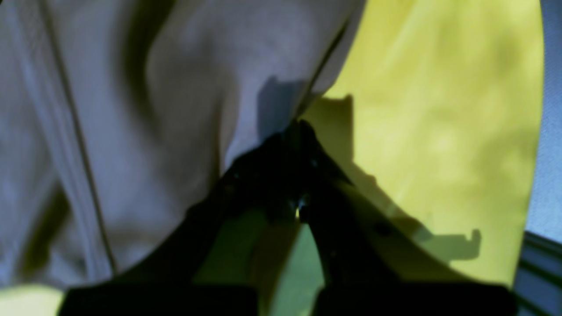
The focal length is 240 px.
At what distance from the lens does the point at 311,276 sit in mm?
116

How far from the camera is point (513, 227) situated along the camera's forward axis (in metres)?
0.119

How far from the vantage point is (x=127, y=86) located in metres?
0.109

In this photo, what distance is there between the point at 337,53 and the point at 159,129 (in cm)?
9.2

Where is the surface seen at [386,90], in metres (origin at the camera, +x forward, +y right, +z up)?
(0.117, 0.049, 0.035)

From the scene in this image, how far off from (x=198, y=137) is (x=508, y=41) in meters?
0.161

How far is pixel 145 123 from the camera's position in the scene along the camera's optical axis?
0.111m

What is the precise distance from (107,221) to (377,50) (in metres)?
0.155

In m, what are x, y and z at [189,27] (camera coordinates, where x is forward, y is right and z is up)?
(0.110, -0.045, 0.062)

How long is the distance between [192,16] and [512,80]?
0.160 meters

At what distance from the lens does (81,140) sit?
11.0 cm

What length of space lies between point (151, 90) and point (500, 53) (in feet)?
0.565

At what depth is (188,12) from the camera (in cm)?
11.0

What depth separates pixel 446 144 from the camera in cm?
11.7

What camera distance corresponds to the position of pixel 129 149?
110 millimetres

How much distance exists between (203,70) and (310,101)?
0.171ft

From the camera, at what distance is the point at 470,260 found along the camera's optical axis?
0.391 ft

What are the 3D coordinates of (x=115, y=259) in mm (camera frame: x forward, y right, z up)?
(116, -84, -49)
